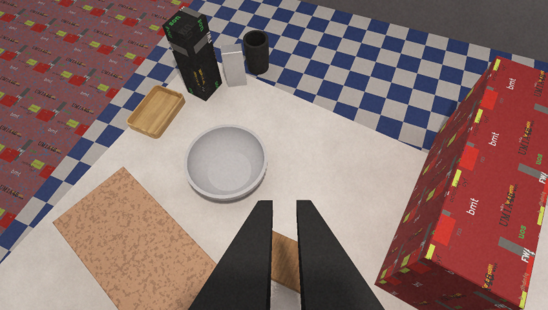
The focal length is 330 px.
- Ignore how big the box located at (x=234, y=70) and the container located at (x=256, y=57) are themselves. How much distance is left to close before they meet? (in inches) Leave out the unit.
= 0.4
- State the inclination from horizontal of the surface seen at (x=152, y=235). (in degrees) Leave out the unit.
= 0
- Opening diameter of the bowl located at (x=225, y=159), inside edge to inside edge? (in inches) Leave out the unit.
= 3.5
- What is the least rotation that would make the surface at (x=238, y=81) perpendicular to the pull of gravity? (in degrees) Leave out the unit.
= 90
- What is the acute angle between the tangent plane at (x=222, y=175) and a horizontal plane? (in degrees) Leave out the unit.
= 0
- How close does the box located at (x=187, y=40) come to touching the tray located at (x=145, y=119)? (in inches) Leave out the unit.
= 0.5
